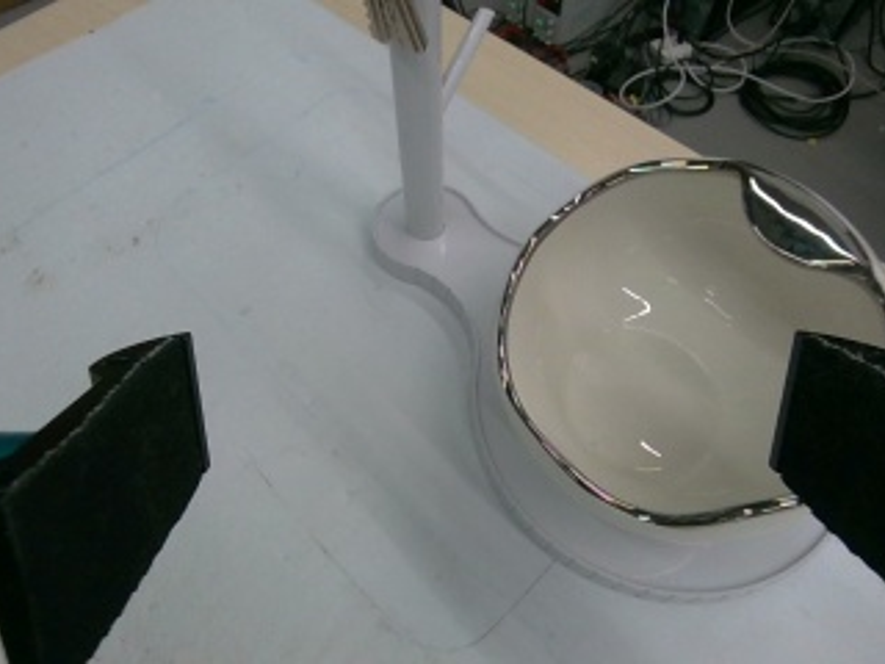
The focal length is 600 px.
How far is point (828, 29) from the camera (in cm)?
130.2
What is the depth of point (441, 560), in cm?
25.2
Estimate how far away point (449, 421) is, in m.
0.281
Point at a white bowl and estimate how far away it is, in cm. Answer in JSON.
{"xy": [698, 258], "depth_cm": 23.8}
